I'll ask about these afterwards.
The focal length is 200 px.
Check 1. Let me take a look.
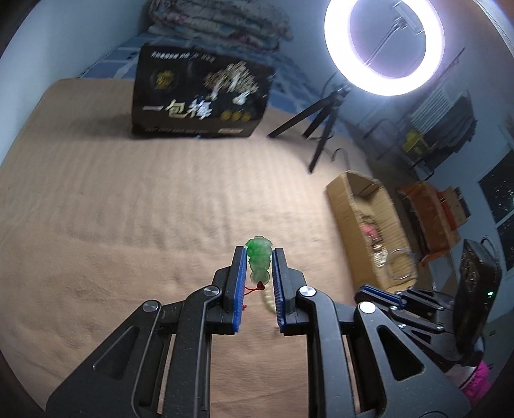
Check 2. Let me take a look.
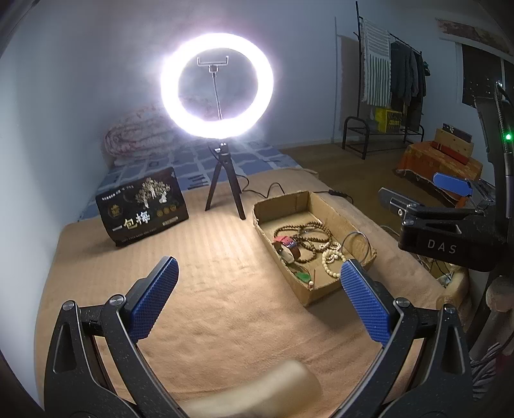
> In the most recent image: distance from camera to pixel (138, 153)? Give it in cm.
103.9
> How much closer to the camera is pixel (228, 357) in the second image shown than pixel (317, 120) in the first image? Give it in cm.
20.4
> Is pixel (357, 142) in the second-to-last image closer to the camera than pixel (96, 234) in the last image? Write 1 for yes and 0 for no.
0
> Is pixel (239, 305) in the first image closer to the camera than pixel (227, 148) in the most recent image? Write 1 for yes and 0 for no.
1
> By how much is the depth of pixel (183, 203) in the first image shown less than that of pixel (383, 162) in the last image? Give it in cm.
142.0
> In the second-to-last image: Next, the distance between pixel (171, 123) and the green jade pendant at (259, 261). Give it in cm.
27.2
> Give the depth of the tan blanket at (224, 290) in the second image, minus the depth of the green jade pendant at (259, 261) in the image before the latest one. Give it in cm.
23.5
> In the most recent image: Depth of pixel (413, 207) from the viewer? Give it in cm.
11.0
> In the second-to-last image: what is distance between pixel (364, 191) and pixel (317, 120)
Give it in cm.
21.1
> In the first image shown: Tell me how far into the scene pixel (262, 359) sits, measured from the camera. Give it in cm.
18.8
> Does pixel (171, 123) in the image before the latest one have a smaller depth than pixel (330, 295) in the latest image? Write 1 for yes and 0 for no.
1
